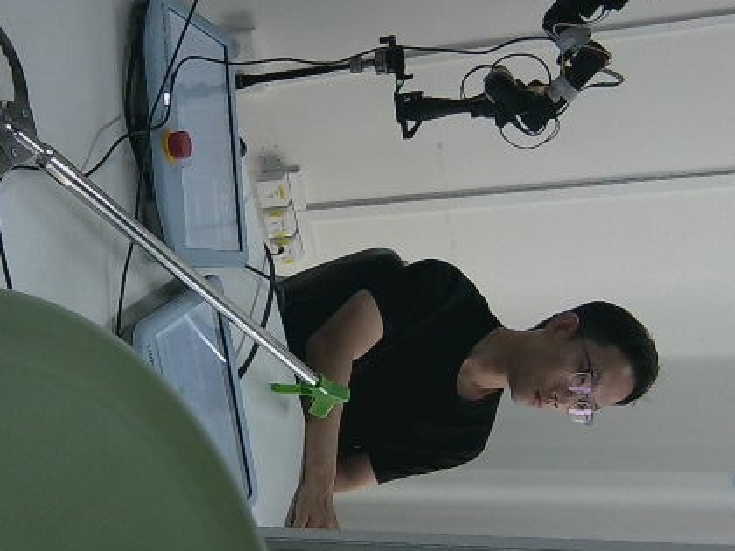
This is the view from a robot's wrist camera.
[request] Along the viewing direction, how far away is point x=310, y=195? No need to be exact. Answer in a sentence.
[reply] It's roughly 2.5 meters from the lens.
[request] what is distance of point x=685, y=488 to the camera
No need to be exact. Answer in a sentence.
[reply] It's roughly 2.4 meters from the lens.
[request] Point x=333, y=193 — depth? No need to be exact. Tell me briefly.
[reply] About 2.5 meters from the camera.
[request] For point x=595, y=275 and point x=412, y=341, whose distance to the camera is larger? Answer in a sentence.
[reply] Point x=595, y=275 is more distant.
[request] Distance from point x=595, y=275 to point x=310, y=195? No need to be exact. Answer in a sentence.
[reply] I get 0.9 meters.
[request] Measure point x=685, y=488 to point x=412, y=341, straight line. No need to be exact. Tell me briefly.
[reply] Just about 1.3 meters.
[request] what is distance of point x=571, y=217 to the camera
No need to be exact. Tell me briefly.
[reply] 2.4 meters or so.
